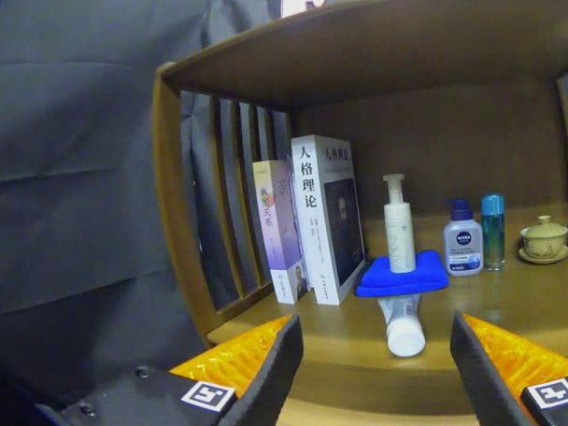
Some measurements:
1. Give me the range from the camera to the countertop at pixel (523, 308). Measure in m. Reply in plain English.
Estimated at 0.263 m.
2. From this vantage point, how far off is the white tube at pixel (403, 324) in m? Reply in plain English.
Its depth is about 0.257 m.
3. Is the point at (390, 191) farther from the camera than the point at (276, 35), or is it the other way around? Reply in plain English.
I'd go with the point at (390, 191).
4. The point at (153, 234) is how far from the camera in m? Reply in plain English.
Approximately 0.863 m.
5. What distance is the point at (234, 21) from the camera at in m? Reply in plain English.
1.076 m.
6. Find the distance between the point at (330, 283) and the camera. Measure in m. Reply in plain English.
That's 0.407 m.
7. Figure out whether the point at (355, 134) or the point at (297, 21) is nearer the camera. Reply in plain English.
Looks like the point at (297, 21).
